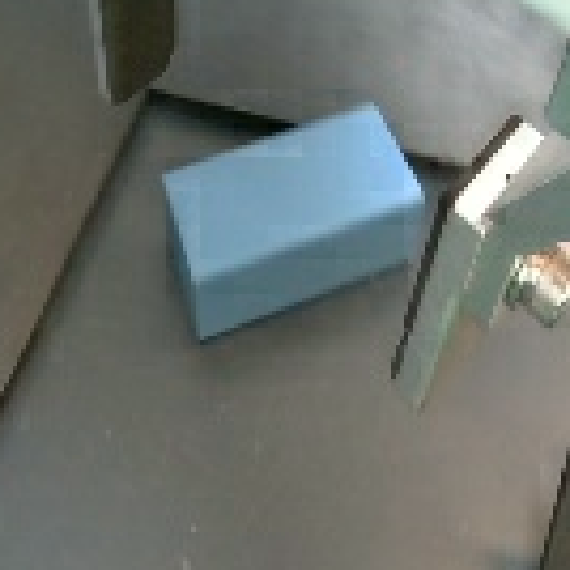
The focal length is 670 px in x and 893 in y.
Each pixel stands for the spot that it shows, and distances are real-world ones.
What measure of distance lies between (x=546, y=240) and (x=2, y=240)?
22.1cm

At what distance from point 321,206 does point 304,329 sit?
0.039 m

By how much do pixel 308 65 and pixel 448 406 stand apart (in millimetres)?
141

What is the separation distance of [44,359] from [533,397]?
199mm

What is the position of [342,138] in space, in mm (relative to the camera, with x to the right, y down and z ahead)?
(24, -47, 296)

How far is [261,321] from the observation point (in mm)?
286

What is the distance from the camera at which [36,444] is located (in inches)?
9.85

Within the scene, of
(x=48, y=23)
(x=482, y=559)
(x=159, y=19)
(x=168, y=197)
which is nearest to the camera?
(x=159, y=19)

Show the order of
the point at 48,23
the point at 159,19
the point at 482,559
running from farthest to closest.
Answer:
the point at 48,23 > the point at 482,559 > the point at 159,19

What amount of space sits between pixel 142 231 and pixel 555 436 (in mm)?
186

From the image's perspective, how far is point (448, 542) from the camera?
0.790 ft

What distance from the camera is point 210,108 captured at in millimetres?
351

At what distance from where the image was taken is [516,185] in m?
0.112

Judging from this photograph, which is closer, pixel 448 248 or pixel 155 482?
pixel 448 248

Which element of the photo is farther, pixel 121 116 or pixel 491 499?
pixel 121 116

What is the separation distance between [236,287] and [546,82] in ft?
0.525

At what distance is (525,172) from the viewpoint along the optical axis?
112mm

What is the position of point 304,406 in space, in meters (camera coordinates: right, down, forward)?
(0.007, 0.036, 0.266)

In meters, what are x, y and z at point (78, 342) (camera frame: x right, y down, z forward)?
(-0.087, 0.018, 0.275)

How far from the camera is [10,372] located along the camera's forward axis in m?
0.257

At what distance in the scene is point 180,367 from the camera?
272mm

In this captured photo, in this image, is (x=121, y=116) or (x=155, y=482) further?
(x=121, y=116)

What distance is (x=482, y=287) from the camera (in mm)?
120
